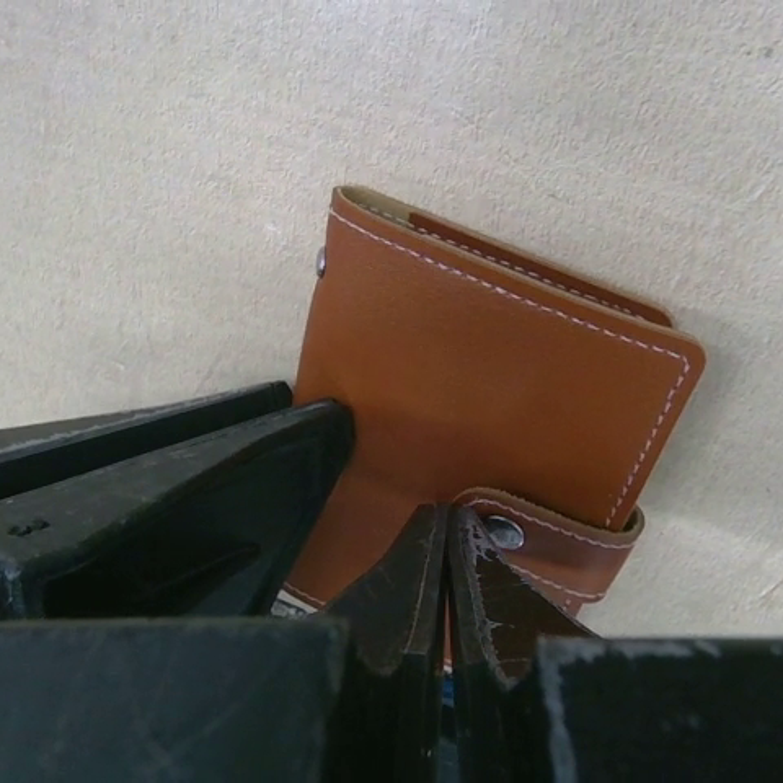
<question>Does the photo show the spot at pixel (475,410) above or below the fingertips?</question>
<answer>Above</answer>
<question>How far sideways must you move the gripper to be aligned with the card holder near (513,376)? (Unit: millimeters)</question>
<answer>13mm to the right</answer>
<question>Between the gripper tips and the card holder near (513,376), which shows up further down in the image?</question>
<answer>The gripper tips</answer>
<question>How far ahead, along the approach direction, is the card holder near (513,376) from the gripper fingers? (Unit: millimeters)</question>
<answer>Around 18mm</answer>
